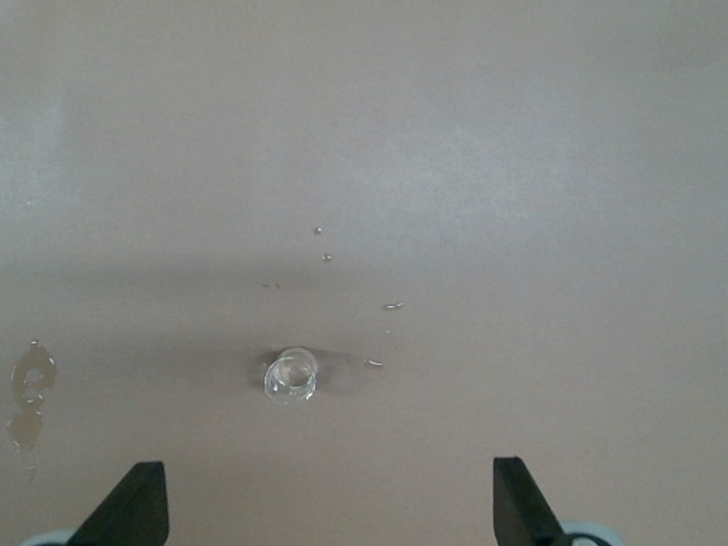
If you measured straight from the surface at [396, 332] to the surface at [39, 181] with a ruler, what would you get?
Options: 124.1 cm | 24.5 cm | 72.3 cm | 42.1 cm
42.1 cm
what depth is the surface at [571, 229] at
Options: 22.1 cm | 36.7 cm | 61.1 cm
61.1 cm
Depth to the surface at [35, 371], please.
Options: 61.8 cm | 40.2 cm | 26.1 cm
61.8 cm
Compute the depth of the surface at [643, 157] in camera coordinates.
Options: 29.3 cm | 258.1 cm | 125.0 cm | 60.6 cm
60.6 cm
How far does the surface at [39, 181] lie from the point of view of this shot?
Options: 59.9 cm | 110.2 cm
59.9 cm
